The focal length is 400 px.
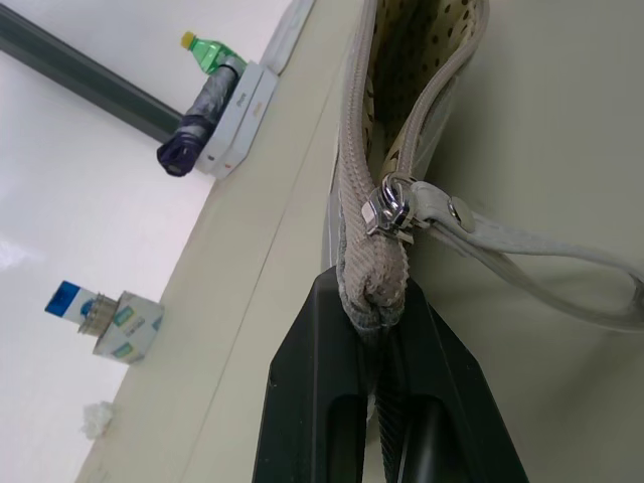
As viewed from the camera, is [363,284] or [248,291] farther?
[248,291]

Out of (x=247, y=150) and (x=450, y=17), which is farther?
(x=247, y=150)

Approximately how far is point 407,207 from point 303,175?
27.5cm

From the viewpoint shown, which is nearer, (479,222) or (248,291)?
(479,222)

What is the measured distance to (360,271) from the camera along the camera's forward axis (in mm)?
66

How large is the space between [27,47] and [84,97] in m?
0.126

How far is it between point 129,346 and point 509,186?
0.526 meters

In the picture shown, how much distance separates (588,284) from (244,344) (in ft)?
0.735

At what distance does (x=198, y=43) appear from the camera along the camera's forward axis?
0.674 metres

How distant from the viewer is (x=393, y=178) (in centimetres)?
7.3

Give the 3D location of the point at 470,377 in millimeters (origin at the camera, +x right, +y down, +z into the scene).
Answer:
(24, 21, 63)

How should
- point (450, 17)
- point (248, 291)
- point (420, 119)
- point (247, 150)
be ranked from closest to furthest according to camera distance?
point (420, 119) → point (450, 17) → point (248, 291) → point (247, 150)

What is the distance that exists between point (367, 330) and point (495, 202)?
88mm

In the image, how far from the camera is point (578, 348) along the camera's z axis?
90mm

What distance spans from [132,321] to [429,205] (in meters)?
0.539

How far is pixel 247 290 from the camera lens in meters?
0.324

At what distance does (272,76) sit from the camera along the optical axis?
2.076ft

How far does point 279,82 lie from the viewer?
2.047 feet

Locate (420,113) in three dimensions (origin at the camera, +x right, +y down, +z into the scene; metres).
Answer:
(0.024, -0.031, 0.095)

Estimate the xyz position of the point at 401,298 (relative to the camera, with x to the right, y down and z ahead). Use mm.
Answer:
(14, 9, 68)

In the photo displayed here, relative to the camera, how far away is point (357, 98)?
91mm

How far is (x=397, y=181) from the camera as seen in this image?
0.071 meters

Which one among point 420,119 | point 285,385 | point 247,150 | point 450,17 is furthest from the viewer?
point 247,150
